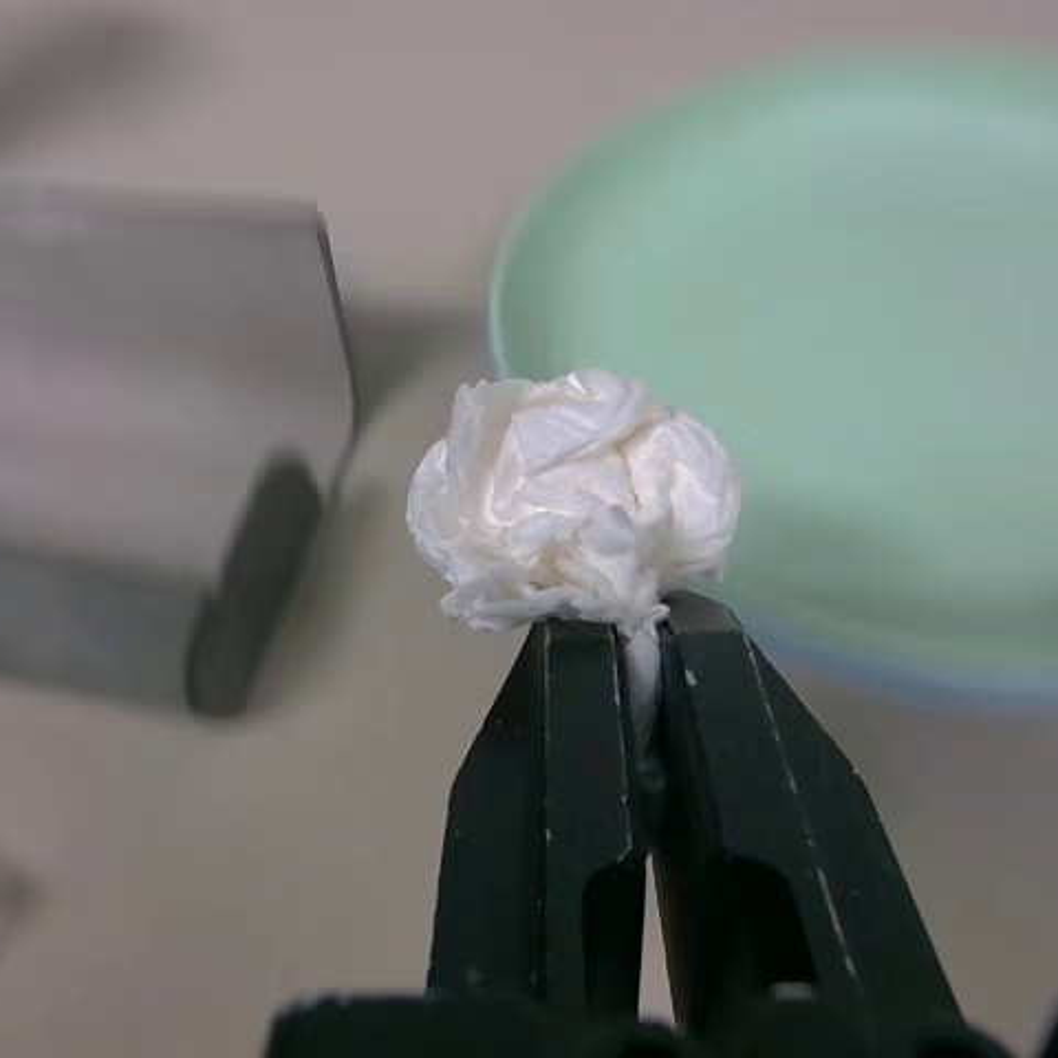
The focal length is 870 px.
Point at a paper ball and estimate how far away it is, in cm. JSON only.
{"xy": [571, 501], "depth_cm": 8.4}
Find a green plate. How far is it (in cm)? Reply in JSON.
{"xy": [924, 331], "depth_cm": 19.5}
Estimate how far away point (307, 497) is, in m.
0.183
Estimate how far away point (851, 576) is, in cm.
15.4
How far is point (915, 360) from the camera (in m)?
0.190
